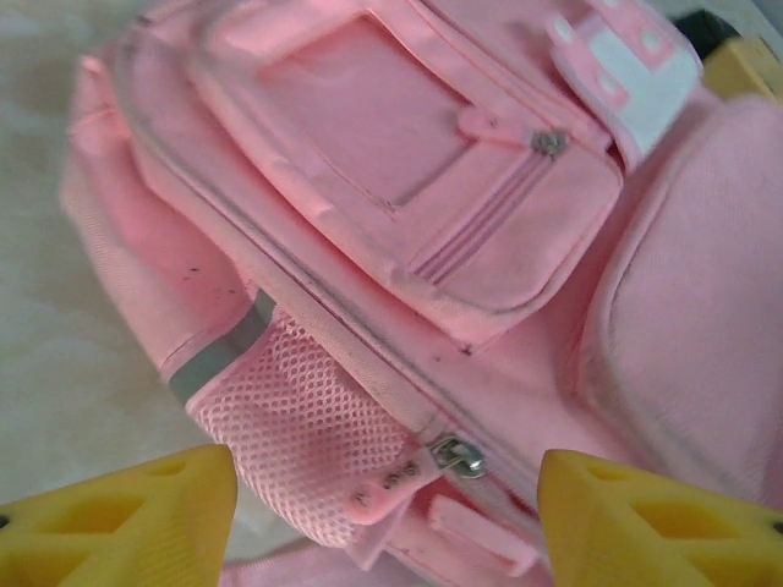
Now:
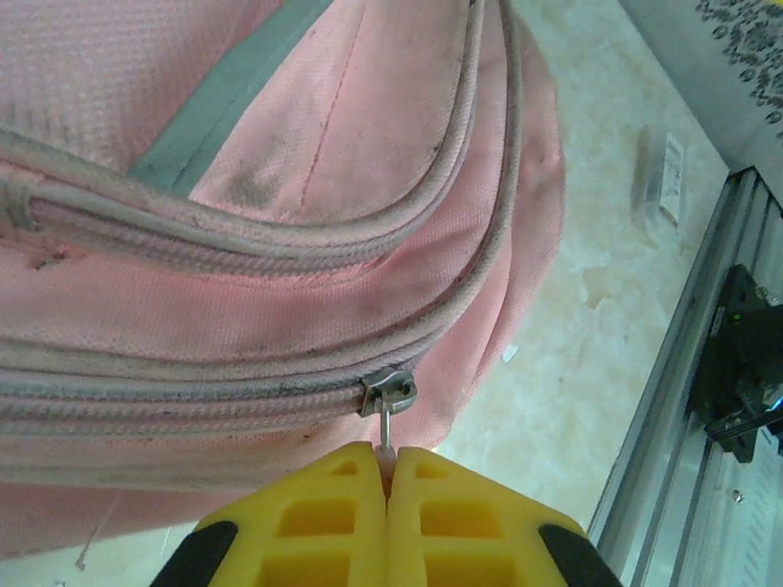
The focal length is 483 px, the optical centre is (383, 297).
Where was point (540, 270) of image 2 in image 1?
out of view
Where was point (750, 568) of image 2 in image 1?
out of view
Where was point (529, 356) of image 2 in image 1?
out of view
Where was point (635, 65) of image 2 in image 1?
out of view
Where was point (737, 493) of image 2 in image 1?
out of view
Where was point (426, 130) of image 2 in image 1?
out of view
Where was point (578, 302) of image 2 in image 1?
out of view
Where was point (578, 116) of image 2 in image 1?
out of view
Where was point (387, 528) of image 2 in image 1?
on the gripper
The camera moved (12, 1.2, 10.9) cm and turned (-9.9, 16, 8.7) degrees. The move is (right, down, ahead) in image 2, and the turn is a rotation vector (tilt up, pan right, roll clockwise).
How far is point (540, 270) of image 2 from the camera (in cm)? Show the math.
In image 1: out of view, so can't triangulate
Depth by eye ≈ 16.4 cm
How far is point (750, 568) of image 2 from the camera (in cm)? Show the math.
In image 1: out of view, so can't triangulate
Depth by eye ≈ 33.1 cm
